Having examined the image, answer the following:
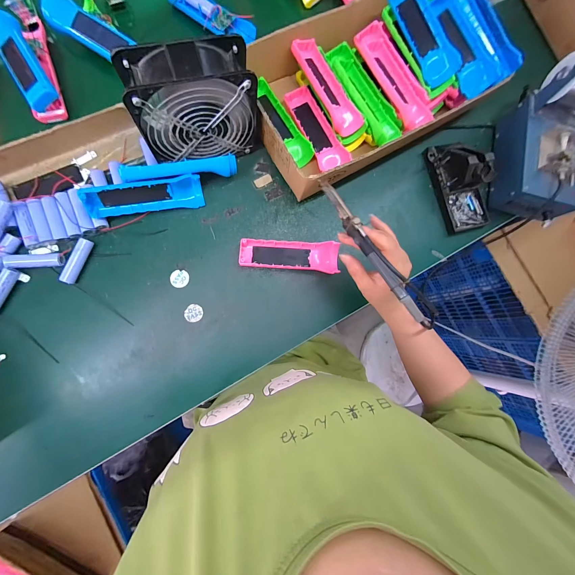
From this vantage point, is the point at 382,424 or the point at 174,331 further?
the point at 174,331

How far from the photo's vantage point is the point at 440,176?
46.8cm

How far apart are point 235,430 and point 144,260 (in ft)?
0.948

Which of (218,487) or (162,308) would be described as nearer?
(218,487)

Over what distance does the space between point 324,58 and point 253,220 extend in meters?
0.283

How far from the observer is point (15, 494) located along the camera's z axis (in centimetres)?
33.7

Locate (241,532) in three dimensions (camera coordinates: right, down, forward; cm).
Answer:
(-3.0, 15.8, 17.1)

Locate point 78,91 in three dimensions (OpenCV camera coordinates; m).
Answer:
(-0.373, -0.350, 0.474)

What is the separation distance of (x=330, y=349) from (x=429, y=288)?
0.791 metres

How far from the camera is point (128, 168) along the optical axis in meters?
0.354

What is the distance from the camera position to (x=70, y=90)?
1.528 feet

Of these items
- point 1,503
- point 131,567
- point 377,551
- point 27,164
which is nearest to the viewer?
point 377,551

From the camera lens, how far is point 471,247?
0.841 meters

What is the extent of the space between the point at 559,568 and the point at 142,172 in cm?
51.8

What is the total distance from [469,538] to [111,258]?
0.483 m

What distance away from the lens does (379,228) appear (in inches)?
13.75

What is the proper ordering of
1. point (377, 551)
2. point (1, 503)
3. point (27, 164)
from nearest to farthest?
point (377, 551) → point (1, 503) → point (27, 164)

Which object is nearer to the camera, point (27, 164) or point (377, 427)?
point (377, 427)

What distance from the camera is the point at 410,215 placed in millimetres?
472

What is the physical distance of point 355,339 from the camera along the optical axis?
119.1cm

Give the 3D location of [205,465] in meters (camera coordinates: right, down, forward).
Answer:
(-0.067, 0.145, 0.216)

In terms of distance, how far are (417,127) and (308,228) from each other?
22.1cm

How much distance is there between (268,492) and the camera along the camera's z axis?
19.1 centimetres
